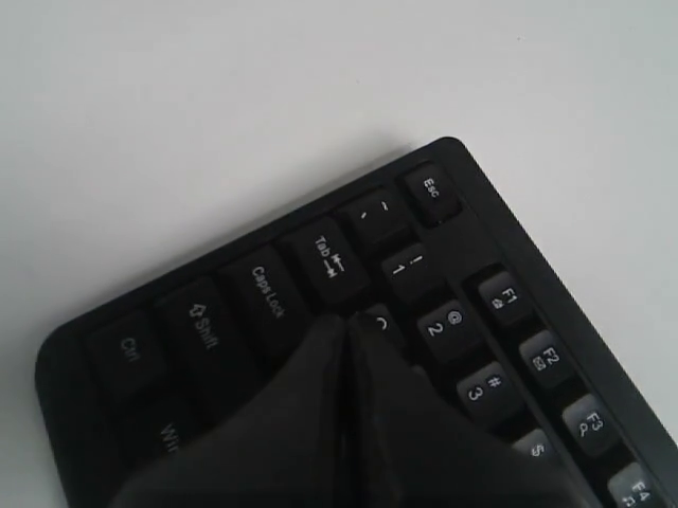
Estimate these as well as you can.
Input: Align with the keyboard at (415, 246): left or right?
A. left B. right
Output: B
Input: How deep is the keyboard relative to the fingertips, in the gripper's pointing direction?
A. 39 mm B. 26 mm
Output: A
